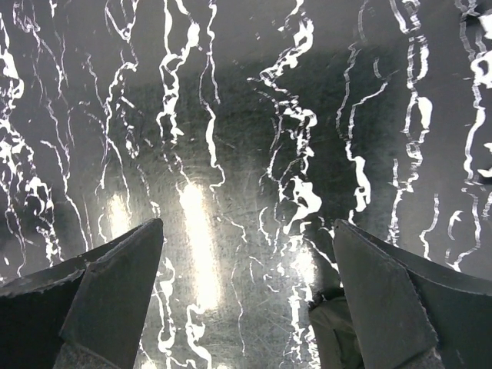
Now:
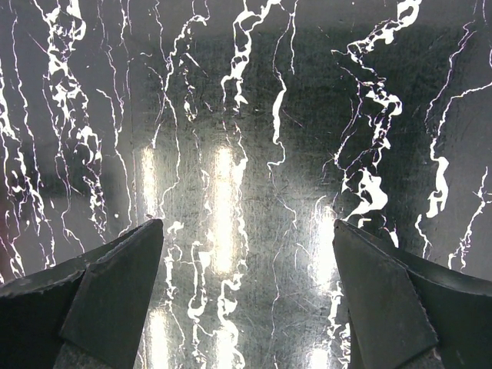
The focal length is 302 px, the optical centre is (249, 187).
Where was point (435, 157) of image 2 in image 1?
[352, 157]
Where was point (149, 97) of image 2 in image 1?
[92, 141]
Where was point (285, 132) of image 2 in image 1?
[221, 155]
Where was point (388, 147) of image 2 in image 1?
[312, 155]
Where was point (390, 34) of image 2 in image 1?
[294, 59]
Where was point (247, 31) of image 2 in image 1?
[172, 72]
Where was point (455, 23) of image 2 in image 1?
[342, 45]
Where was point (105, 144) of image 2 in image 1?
[55, 192]
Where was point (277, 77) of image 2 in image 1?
[205, 108]
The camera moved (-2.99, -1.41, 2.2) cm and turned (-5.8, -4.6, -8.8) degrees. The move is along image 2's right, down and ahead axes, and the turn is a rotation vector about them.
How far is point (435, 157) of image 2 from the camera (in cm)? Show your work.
In image 1: (352, 157)
Lens distortion: small
Without the rotation = (352, 157) rotated by (5.8, 4.6, 8.8) degrees = (387, 143)
Disparity in x = 387 - 435 = -48 px
Pixels from centre = 387 - 249 = 138 px
Depth = (focal length · move right - pixels from centre · move ahead) / disparity = (302 · (-2.99) - 138 · 2.2) / (-48) = (-902.98 - 303.6) / (-48) = -1206.58 / (-48) = 25.1 cm
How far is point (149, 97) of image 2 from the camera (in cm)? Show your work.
In image 1: (92, 141)
Lens distortion: small
Without the rotation = (92, 141) rotated by (5.8, 4.6, 8.8) degrees = (129, 90)
Disparity in x = 129 - 149 = -20 px
Pixels from centre = 129 - 249 = -120 px
Depth = (focal length · move right - pixels from centre · move ahead) / disparity = (302 · (-2.99) - (-120) · 2.2) / (-20) = (-902.98 - (-264)) / (-20) = -638.98 / (-20) = 31.9 cm
